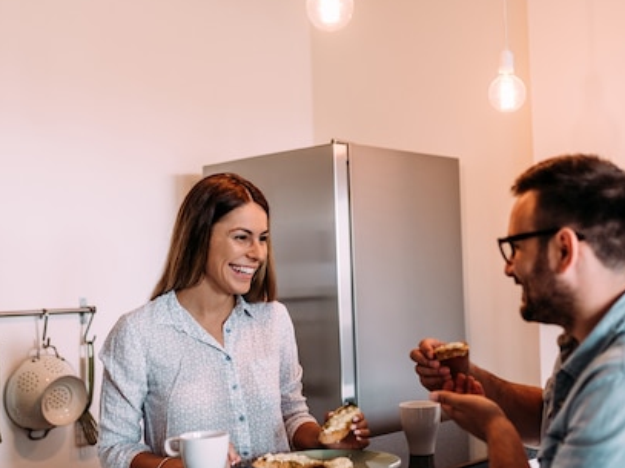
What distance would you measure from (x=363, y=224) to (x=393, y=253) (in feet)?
0.55

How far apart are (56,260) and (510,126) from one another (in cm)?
159

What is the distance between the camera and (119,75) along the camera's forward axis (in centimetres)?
306

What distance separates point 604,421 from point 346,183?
5.84ft

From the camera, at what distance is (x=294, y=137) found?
3.65 meters

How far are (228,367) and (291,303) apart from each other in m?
1.05

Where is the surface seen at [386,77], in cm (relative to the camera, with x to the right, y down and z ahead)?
(29, -62, 346)

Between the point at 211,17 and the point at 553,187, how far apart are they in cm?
243

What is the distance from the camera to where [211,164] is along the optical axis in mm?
3280

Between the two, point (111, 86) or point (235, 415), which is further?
point (111, 86)

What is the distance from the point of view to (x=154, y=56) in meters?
3.17

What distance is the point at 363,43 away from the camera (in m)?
3.55

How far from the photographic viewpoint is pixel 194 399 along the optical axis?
180 cm

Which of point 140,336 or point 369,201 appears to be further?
point 369,201

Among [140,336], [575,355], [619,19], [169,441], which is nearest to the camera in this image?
[575,355]

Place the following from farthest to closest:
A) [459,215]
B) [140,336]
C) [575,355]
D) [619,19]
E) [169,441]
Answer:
1. [459,215]
2. [619,19]
3. [140,336]
4. [169,441]
5. [575,355]

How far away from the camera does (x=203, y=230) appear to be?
1.86m

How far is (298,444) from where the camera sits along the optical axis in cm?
190

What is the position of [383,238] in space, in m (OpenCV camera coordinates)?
(0.23, 0.02, 2.86)

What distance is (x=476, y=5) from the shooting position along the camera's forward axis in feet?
10.3

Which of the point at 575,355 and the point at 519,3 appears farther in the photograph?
the point at 519,3

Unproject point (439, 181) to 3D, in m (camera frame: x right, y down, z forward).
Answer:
(0.45, -0.18, 3.06)

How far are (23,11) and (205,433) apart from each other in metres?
1.89
